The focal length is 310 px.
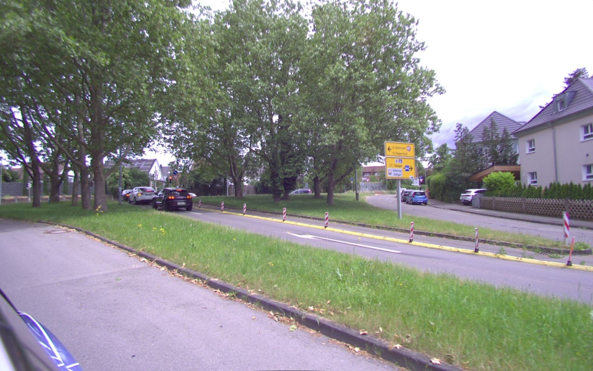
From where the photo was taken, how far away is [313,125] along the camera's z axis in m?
20.8

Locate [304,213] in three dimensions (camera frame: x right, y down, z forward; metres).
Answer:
(0.76, 1.74, 18.80)

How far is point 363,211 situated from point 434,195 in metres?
23.3

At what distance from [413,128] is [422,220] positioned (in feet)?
38.8

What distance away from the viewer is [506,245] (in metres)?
10.1

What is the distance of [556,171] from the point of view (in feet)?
81.2

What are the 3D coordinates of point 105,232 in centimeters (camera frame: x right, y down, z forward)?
(-557, 141, 921)

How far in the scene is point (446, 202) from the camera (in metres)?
34.3

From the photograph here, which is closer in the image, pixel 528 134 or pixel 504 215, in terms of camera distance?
pixel 504 215

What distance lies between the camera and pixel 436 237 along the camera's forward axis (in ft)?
38.2

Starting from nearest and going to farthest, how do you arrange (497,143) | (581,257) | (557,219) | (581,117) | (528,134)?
(581,257) → (557,219) → (581,117) → (528,134) → (497,143)

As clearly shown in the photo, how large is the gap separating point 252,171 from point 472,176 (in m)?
26.7

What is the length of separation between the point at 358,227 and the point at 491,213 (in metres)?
13.7

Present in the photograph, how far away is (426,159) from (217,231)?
755 inches

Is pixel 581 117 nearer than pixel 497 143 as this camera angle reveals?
Yes

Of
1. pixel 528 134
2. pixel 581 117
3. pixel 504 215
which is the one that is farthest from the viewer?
pixel 528 134

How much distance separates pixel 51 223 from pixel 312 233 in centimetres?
1102

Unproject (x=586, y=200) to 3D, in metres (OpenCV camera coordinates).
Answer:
(16.84, 0.88, 17.65)

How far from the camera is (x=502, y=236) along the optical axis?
10680 millimetres

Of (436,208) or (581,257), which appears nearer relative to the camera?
(581,257)

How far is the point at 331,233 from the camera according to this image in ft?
39.6

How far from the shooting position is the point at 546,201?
20.0 meters

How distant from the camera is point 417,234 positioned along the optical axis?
12.5 m
